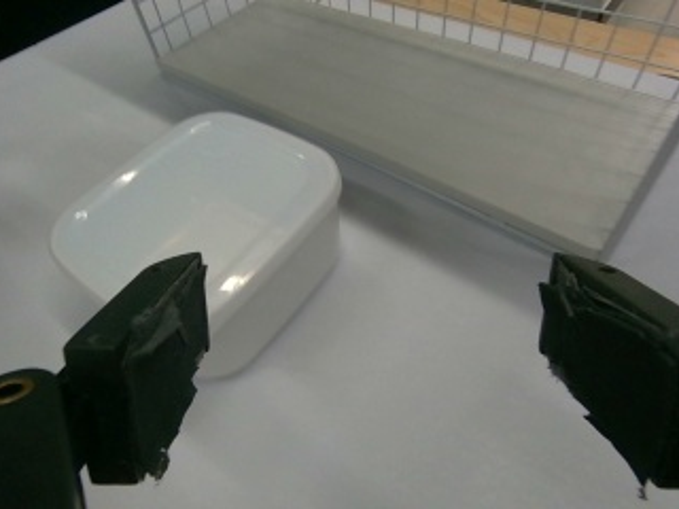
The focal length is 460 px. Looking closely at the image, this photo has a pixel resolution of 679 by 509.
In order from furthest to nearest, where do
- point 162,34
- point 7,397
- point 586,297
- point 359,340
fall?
point 162,34
point 359,340
point 586,297
point 7,397

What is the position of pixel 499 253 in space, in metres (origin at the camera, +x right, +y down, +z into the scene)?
(0.092, -0.001, 0.265)

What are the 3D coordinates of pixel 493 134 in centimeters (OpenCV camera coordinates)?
(10.2, -8.0, 30.7)

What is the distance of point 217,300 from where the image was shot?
0.189m

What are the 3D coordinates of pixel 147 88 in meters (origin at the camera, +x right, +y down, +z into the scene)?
(-0.172, -0.149, 0.409)

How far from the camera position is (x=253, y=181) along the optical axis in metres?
0.229

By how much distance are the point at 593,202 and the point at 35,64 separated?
1.673 ft

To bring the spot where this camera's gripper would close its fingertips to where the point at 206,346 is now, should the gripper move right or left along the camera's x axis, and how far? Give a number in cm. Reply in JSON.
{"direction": "left", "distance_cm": 3.5}

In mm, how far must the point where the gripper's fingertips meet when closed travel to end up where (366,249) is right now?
164

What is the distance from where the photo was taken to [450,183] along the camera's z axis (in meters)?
0.282

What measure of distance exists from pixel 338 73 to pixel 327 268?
0.616ft

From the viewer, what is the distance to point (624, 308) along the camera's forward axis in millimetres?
76

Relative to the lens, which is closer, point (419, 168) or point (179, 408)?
point (179, 408)

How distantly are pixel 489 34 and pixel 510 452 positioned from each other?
0.339m

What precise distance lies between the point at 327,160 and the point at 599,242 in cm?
15.0

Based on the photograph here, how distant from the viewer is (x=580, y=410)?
0.687 feet

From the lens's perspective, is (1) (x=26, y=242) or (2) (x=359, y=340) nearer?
(2) (x=359, y=340)

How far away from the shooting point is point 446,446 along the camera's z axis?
206mm

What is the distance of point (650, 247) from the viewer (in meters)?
0.258

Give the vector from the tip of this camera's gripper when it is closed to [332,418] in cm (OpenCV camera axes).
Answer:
(-1.1, 7.1, 10.5)

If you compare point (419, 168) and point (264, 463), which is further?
point (419, 168)

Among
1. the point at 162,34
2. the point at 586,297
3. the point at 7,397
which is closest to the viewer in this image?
the point at 7,397

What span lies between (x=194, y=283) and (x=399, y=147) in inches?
9.52

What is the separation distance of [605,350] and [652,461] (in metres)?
0.017

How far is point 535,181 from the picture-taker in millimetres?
277

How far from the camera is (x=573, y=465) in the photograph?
0.196 m

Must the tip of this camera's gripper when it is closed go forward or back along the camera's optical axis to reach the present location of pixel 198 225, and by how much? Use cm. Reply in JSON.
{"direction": "forward", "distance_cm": 10.2}
